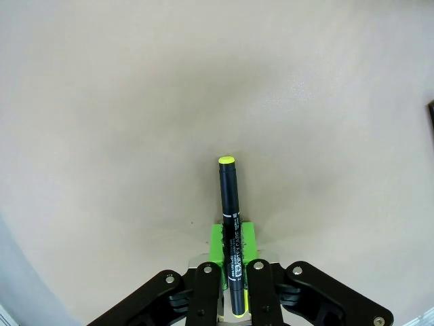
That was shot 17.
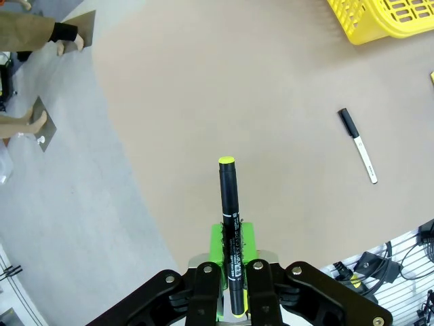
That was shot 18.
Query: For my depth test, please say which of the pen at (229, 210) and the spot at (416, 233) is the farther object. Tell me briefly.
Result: That's the spot at (416, 233).
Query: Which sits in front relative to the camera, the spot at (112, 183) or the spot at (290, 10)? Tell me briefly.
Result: The spot at (290, 10) sits closer.
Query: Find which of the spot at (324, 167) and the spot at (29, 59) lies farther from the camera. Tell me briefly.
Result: That would be the spot at (29, 59).
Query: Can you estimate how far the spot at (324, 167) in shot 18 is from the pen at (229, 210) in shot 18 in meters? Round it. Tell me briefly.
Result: About 0.30 metres.
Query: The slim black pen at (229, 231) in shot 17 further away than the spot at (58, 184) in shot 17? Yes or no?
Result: No.
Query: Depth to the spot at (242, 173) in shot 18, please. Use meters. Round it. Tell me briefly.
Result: Somewhere near 0.42 metres.
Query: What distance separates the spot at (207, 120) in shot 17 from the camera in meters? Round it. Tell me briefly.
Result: That's 0.14 metres.
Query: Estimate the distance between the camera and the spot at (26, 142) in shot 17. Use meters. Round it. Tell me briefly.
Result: Roughly 0.16 metres from the viewpoint.
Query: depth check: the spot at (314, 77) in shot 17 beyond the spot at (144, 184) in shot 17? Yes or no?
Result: No.
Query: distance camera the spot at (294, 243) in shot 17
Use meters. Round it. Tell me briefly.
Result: It's about 0.16 metres away.
